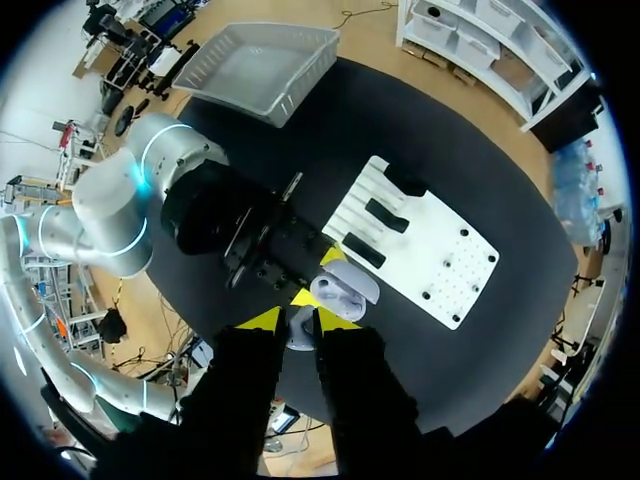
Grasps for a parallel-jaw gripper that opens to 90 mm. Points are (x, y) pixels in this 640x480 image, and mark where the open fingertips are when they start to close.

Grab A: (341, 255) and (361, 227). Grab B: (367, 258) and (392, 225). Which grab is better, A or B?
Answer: A

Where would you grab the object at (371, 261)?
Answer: [[354, 261], [371, 237]]

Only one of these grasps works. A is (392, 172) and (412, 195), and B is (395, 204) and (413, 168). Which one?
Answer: B

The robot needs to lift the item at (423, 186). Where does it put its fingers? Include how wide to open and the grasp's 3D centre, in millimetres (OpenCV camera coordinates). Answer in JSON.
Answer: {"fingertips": [[394, 196], [409, 172]], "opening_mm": 48, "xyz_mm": [146, -76, 297]}

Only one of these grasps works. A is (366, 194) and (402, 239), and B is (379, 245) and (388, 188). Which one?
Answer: A

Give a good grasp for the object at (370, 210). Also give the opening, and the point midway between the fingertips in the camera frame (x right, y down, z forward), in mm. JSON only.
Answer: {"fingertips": [[376, 228], [391, 206]], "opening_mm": 42, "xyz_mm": [116, -24, 303]}

